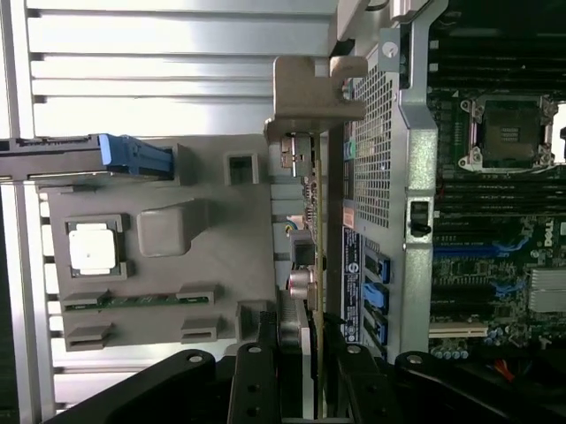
(1) the depth at the gripped gpu near <305, 292>?
Solution: approximately 13.4 centimetres
(2) Identify whichever of the point at <317, 290> and the point at <110, 60> lies farther from the camera.
Solution: the point at <110, 60>
(3) Work out how far the processor near <93, 248> is from the camera's viewpoint.
Solution: approximately 33.1 centimetres
(4) Tell me the distance between the camera and the point at <348, 167>.
Solution: approximately 32.2 centimetres
